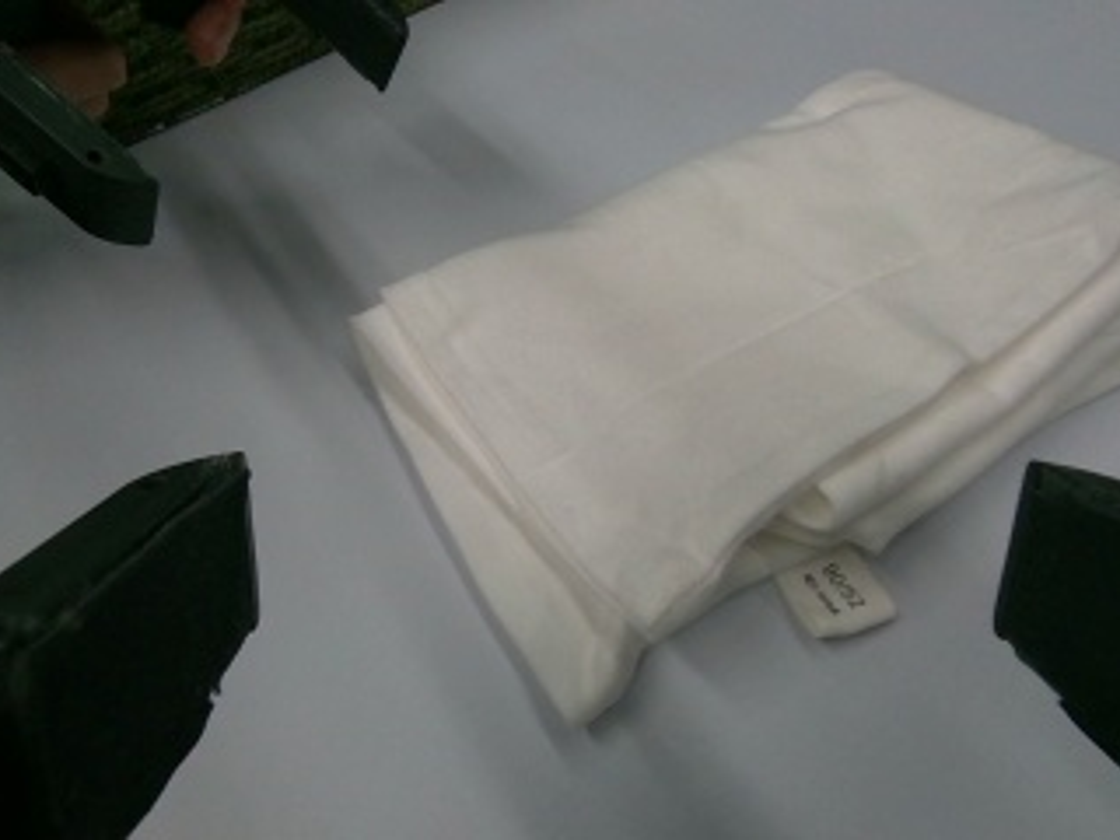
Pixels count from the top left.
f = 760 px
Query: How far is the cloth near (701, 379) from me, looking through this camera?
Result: 19.5 cm
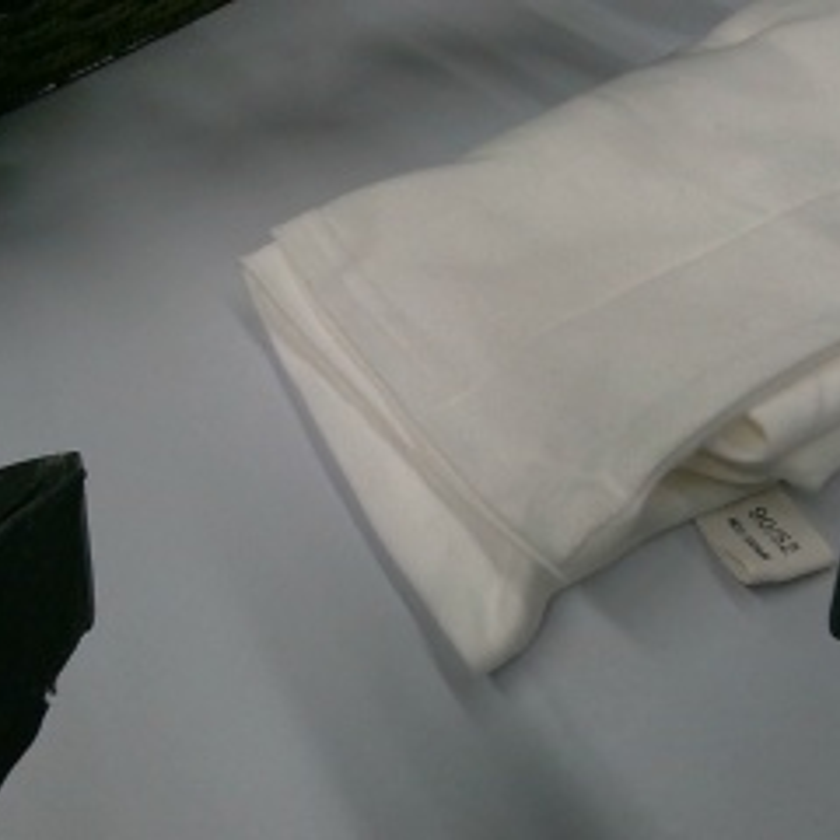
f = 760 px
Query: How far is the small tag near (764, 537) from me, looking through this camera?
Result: 16.4 cm
